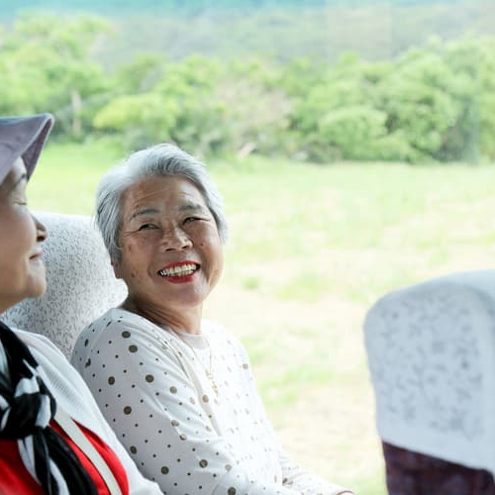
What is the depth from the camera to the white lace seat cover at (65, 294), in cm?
165.3
